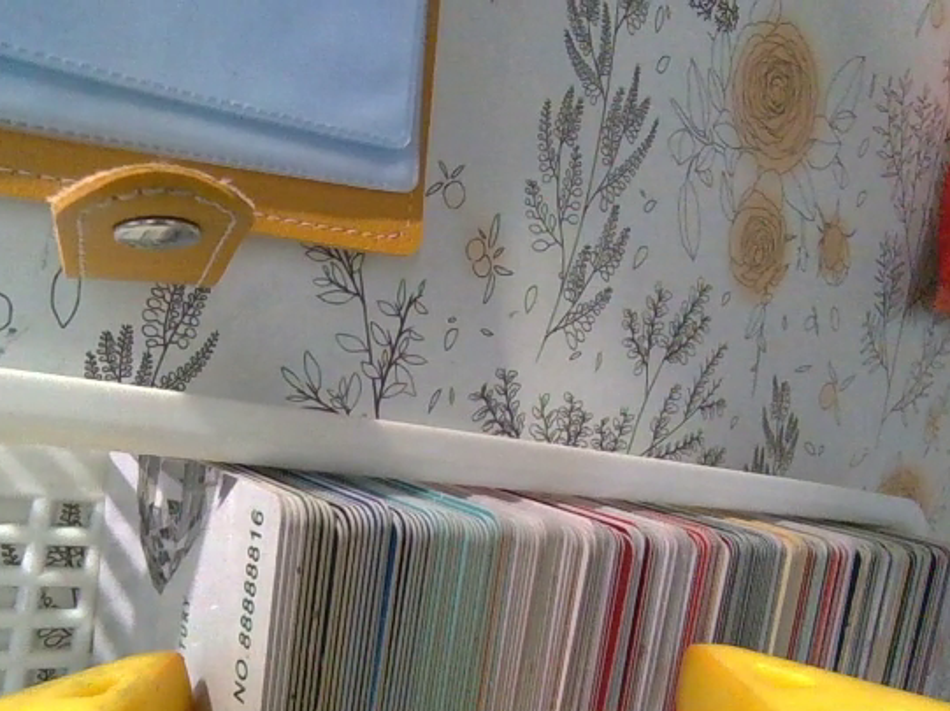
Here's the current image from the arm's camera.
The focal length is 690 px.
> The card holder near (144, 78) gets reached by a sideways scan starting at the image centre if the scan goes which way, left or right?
left
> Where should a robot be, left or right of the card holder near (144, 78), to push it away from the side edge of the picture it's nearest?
left
